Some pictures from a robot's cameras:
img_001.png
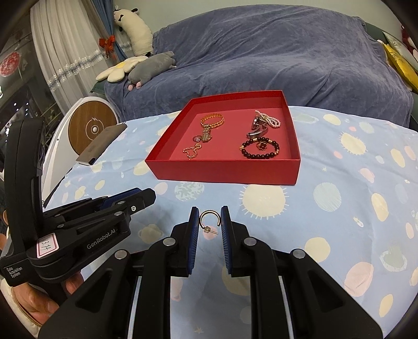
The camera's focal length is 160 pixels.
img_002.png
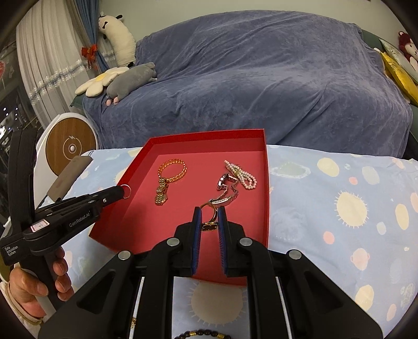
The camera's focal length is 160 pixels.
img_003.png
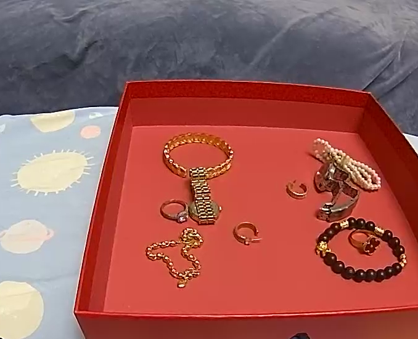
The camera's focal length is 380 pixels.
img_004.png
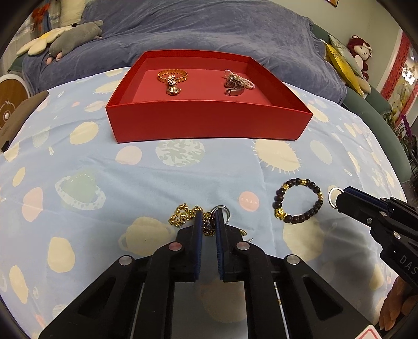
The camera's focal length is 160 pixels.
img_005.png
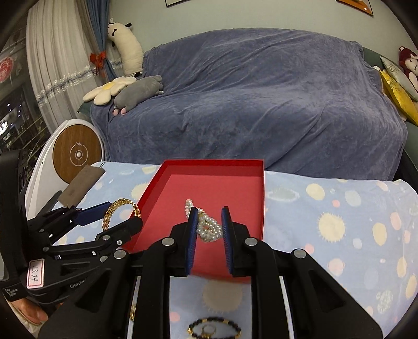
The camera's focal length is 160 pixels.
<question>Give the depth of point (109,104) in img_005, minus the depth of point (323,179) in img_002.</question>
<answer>81.1 cm</answer>
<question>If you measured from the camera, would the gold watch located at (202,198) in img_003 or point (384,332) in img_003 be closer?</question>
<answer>point (384,332) in img_003</answer>
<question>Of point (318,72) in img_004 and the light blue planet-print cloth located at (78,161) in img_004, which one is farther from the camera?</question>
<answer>point (318,72) in img_004</answer>
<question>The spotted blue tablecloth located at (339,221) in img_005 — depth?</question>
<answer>22.4 cm</answer>
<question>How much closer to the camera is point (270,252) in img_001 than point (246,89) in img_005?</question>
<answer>78.6 cm</answer>
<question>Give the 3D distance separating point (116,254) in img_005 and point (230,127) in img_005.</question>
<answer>74.6 cm</answer>
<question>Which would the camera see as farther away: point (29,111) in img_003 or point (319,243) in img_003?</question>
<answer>point (29,111) in img_003</answer>
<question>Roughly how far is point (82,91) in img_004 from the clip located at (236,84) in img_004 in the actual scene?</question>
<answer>31.5 cm</answer>
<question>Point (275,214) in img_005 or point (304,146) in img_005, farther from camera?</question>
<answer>point (304,146) in img_005</answer>
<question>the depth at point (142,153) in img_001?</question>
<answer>36.6 cm</answer>
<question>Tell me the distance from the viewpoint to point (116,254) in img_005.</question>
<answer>6.4 cm</answer>
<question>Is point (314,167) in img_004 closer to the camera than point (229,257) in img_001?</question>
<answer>nope</answer>
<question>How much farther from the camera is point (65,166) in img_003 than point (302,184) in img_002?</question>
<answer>9.2 cm</answer>
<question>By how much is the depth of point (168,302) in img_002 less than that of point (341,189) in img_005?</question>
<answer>23.5 cm</answer>
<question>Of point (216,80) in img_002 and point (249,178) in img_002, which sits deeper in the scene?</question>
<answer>point (216,80) in img_002</answer>
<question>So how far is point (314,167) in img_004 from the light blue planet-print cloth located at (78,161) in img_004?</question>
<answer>29.1 cm</answer>
